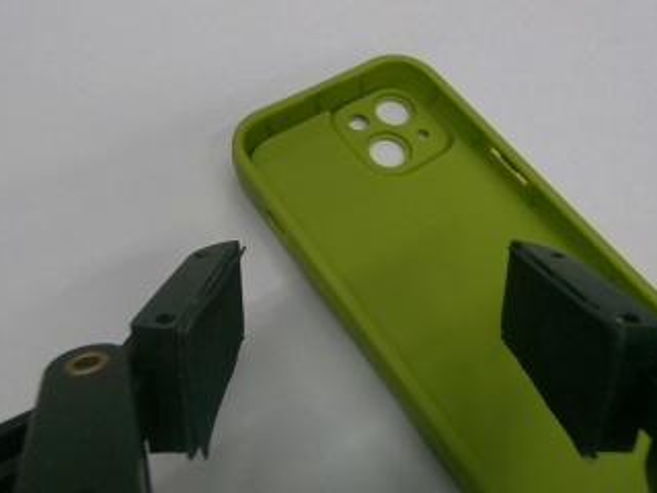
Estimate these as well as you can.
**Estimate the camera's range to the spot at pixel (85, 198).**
5.2 inches

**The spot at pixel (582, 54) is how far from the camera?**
7.2 inches

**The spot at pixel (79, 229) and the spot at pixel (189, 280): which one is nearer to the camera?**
the spot at pixel (189, 280)

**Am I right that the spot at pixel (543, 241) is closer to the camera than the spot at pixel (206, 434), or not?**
no

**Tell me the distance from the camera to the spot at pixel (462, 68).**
6.8 inches

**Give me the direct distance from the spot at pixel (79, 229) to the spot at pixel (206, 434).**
3.3 inches

